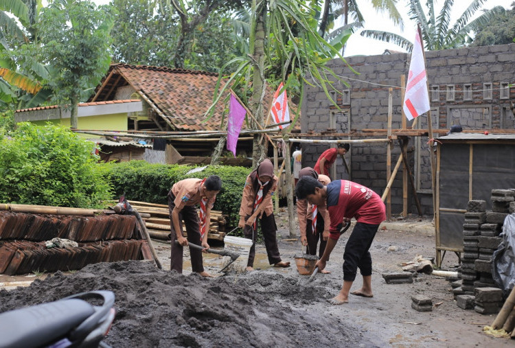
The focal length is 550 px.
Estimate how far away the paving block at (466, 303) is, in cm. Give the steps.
Opposite edges: (456, 302), (474, 302)
True size ≈ 21.9 cm
Size in pixels = 474 - 456 = 18 px
Distance = focal length × true size / size in pixels = 550 × 21.9 / 18 = 669.2 cm
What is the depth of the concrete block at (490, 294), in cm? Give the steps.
Opposite edges: (474, 295), (503, 295)
True size ≈ 32.0 cm
Size in pixels = 503 - 474 = 29 px
Distance = focal length × true size / size in pixels = 550 × 32.0 / 29 = 606.9 cm
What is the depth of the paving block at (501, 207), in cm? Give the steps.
Opposite edges: (491, 206), (508, 207)
True size ≈ 21.5 cm
Size in pixels = √((508 - 491)² + (207 - 206)²) = 17 px
Distance = focal length × true size / size in pixels = 550 × 21.5 / 17 = 695.6 cm
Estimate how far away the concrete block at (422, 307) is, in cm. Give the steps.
Opposite edges: (411, 306), (432, 309)
True size ≈ 25.0 cm
Size in pixels = √((432 - 411)² + (309 - 306)²) = 21 px
Distance = focal length × true size / size in pixels = 550 × 25.0 / 21 = 654.8 cm
